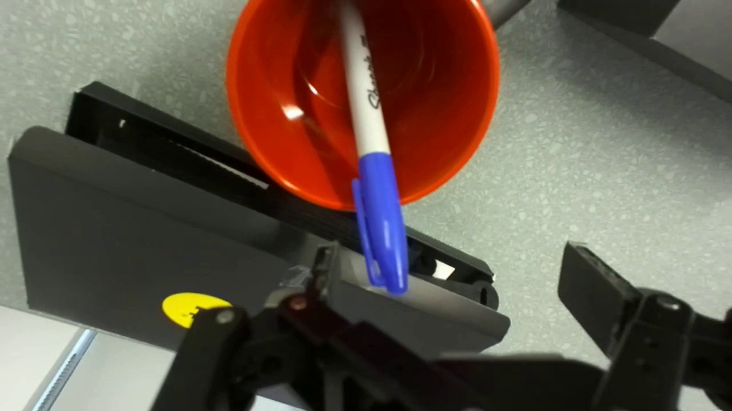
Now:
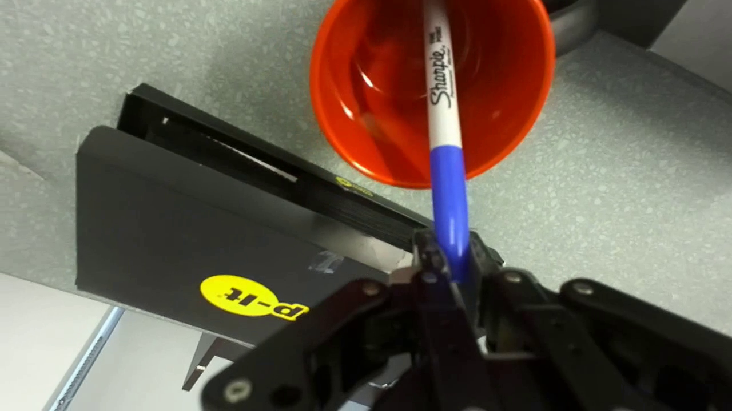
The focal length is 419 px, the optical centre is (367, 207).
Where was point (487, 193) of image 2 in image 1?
[475, 201]
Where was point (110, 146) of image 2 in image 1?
[46, 150]
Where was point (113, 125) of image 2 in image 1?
[60, 128]
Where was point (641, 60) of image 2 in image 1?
[638, 57]
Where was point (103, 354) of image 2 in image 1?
[78, 372]
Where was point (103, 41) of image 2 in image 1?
[49, 35]
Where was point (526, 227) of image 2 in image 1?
[517, 237]
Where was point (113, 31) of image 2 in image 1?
[60, 23]
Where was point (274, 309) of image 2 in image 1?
hidden
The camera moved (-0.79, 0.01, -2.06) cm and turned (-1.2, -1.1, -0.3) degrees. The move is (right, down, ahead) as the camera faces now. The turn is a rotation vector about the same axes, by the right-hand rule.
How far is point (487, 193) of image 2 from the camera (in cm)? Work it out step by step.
Same point in image 1: (475, 201)
Lens distortion: small
Without the rotation = (475, 201) rotated by (1.2, 1.1, 0.3) degrees = (484, 193)
Shift in x = 484 − 487 = -3 px, too small to triangulate
Depth ≈ 28.1 cm
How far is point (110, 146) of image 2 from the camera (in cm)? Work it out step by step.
Same point in image 1: (46, 150)
Lens distortion: small
Without the rotation = (46, 150) rotated by (1.2, 1.1, 0.3) degrees = (58, 140)
Shift in x = 58 − 110 = -52 px
Pixels from centre = 58 − 367 = -309 px
Depth = (focal length × move right − pixels from centre × move ahead) ÷ shift = (419 × (-0.79) − (-309) × (-2.06)) ÷ (-52) = (-331.01 − 636.54) ÷ (-52) = -967.55 ÷ (-52) = 18.6 cm
